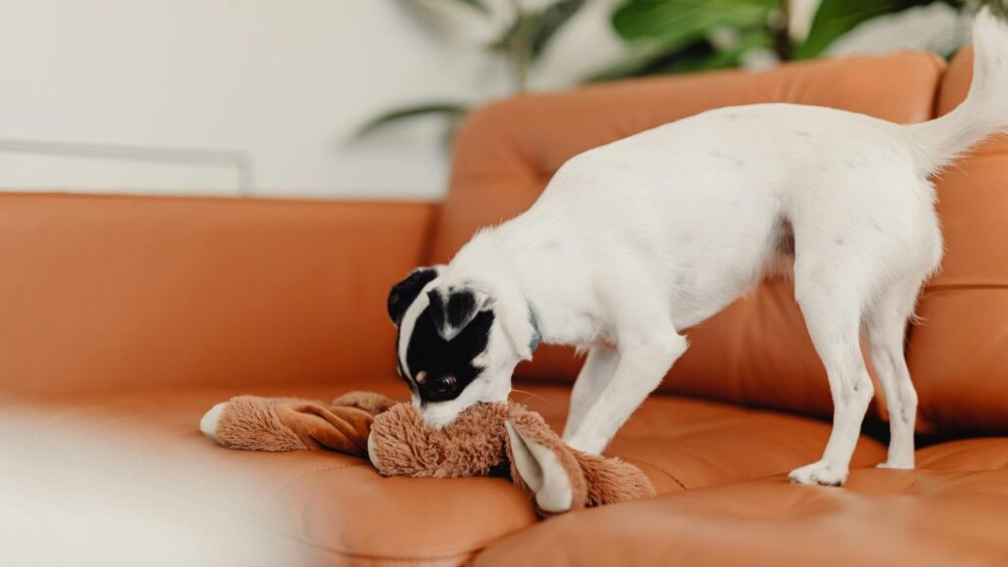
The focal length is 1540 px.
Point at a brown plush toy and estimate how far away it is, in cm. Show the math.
Position in the image: (429, 445)
Endpoints: (212, 409), (652, 485)
Apparent size = √((652 − 212)² + (485 − 409)²) = 447 px
Physical size ≈ 37.0 cm
Depth = focal length × physical size / apparent size = 1540 × 37.0 / 447 = 127.5 cm
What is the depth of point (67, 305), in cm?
161.5
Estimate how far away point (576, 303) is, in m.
1.412
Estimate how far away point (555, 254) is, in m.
1.418
